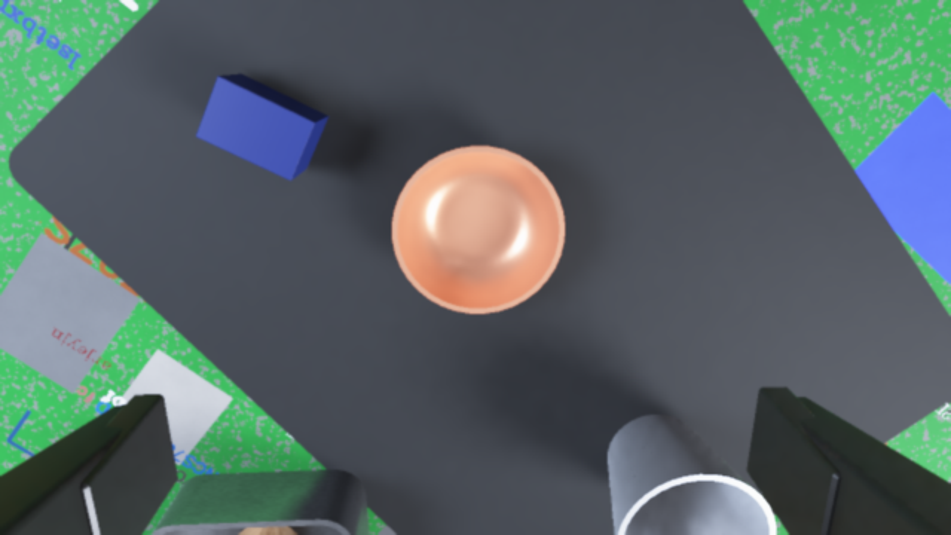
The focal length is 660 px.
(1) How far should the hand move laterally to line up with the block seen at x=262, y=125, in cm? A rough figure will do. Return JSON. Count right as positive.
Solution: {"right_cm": -10}
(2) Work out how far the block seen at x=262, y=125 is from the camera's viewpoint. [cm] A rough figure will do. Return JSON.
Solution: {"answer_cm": 34}
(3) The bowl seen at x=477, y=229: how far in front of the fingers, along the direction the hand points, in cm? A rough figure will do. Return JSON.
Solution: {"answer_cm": 28}
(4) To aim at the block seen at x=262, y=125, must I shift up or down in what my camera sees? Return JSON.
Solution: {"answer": "up"}
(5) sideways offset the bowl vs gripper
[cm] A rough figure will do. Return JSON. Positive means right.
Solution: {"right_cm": 1}
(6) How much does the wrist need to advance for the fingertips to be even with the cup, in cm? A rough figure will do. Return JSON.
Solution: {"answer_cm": 26}
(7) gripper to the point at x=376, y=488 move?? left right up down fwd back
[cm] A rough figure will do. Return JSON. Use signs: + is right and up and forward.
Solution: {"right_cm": -6, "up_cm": -23, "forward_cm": 28}
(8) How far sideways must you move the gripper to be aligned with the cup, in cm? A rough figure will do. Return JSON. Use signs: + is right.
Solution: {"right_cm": 15}
